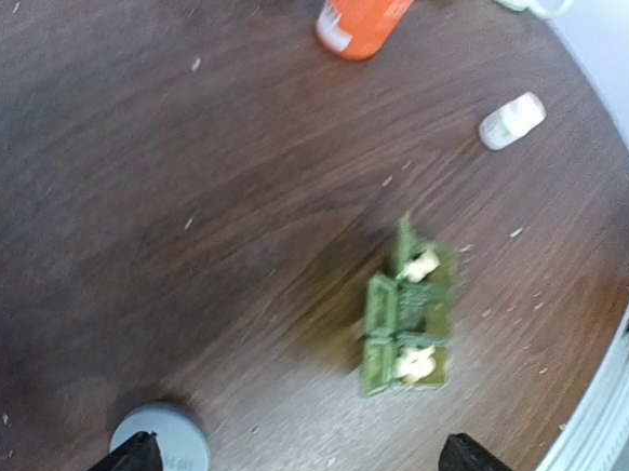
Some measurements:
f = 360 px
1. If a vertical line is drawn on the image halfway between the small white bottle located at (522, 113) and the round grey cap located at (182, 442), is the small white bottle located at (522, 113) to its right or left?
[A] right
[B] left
[A] right
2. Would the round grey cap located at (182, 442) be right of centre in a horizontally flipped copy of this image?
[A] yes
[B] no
[A] yes
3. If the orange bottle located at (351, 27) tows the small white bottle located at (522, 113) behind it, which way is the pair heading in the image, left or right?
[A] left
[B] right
[A] left
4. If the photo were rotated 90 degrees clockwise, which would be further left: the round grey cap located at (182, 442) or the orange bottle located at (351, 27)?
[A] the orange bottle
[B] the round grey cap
[B] the round grey cap
